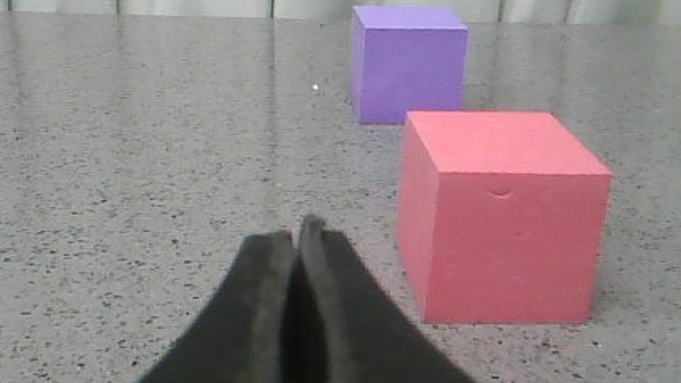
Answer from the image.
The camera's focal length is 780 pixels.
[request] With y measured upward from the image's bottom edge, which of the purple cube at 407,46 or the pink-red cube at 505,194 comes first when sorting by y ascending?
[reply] the pink-red cube
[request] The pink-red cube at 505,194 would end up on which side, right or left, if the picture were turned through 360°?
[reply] right
